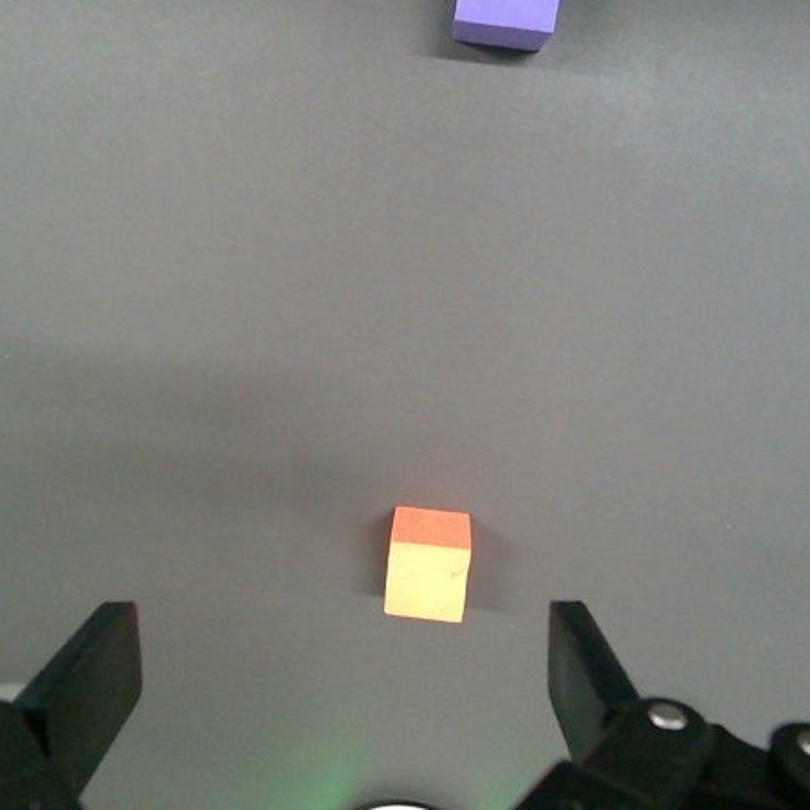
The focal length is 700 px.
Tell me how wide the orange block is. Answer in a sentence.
I'd say 6 cm.
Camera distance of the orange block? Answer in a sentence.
It's about 51 cm away.
